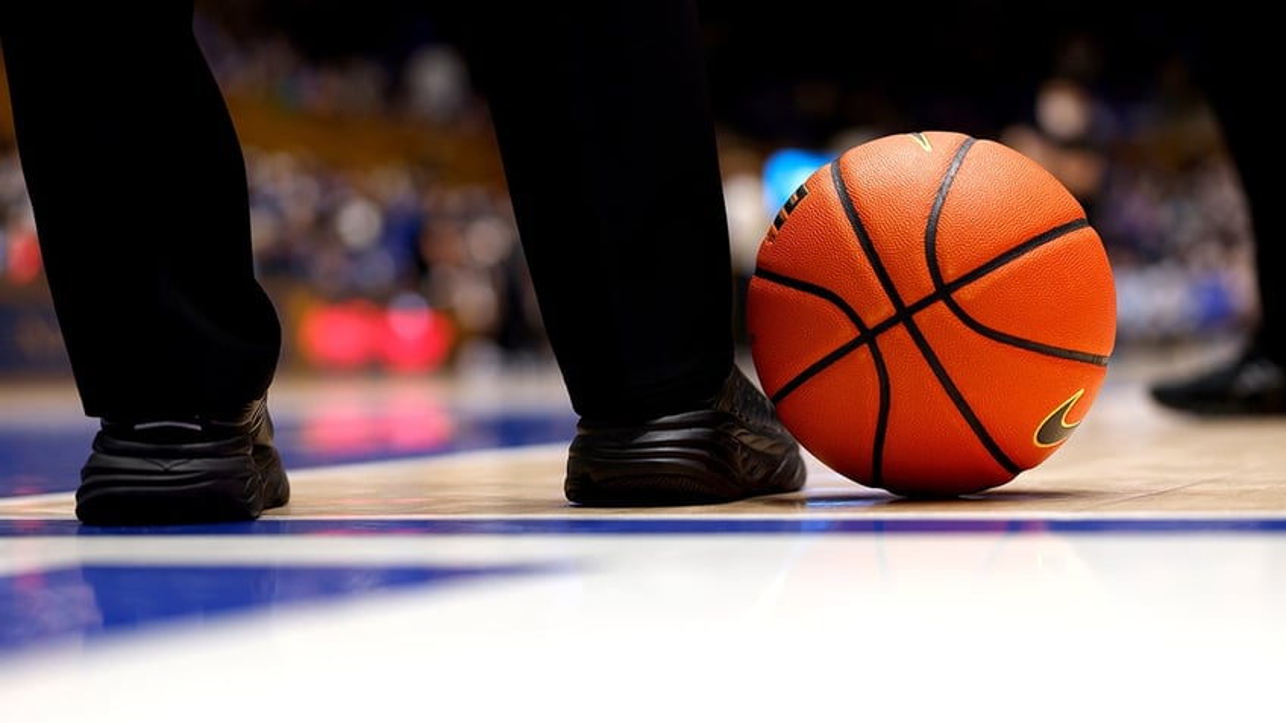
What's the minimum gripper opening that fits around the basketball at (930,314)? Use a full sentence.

To fit around the basketball at (930,314), the fingers should spread 0.24 meters.

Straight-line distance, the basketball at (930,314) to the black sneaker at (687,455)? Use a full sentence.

The Euclidean distance from the basketball at (930,314) to the black sneaker at (687,455) measures 0.18 meters.

